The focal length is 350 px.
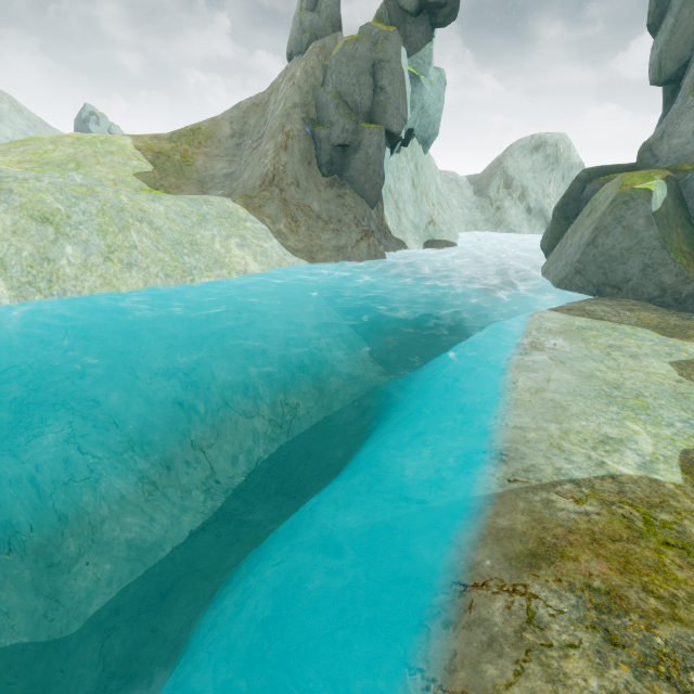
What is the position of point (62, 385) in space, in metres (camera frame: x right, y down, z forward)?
(-9.30, 1.26, 11.34)

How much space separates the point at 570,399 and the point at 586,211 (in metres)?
16.7

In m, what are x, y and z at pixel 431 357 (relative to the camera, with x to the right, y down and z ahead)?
(5.42, 0.66, 22.39)

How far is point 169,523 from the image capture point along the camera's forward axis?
10922 millimetres

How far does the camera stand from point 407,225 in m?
29.6

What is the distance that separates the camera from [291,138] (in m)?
24.2

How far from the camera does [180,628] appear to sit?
8.34m

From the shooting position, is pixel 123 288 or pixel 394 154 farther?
pixel 394 154

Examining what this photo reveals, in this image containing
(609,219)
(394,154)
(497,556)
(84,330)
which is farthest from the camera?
(394,154)

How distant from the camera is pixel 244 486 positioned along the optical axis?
13578 millimetres

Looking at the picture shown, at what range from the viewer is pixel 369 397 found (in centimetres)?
1608

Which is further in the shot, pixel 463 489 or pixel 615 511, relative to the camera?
pixel 463 489

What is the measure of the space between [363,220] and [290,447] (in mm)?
17532

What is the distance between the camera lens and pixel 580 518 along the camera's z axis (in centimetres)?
477

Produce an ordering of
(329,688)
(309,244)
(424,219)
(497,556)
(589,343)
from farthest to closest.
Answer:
(424,219) → (309,244) → (589,343) → (497,556) → (329,688)

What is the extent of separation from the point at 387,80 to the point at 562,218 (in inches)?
604

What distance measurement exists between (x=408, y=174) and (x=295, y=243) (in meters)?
14.2

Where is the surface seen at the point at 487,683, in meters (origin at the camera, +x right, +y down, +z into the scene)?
(1.32, 3.18, 3.27)

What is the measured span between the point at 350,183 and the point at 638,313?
19.2 m

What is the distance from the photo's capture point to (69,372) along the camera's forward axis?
1178 cm

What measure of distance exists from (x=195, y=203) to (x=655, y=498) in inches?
864

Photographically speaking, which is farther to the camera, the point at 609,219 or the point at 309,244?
the point at 309,244

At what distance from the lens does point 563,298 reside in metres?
18.8
